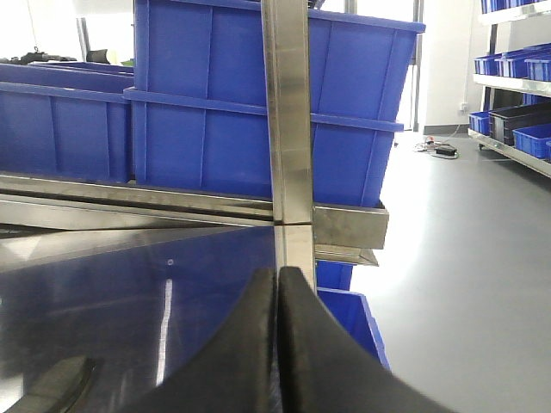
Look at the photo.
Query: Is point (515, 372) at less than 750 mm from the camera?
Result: No.
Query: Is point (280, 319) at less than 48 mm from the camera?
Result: No.
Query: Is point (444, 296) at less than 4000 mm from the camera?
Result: Yes.
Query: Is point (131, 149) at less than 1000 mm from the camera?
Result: Yes.
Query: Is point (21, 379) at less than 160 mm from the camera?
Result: No.
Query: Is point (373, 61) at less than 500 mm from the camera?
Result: No.
